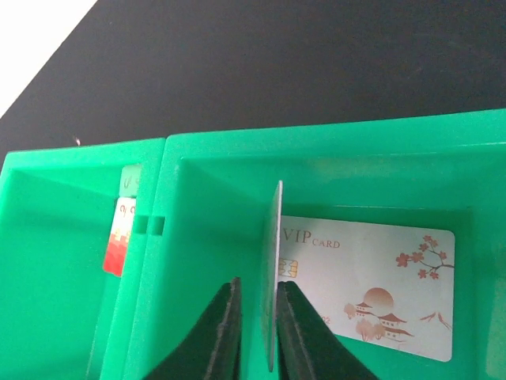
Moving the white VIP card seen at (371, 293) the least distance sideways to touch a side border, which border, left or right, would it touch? right
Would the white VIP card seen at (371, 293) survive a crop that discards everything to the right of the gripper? no
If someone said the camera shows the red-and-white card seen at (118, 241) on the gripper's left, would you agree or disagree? agree
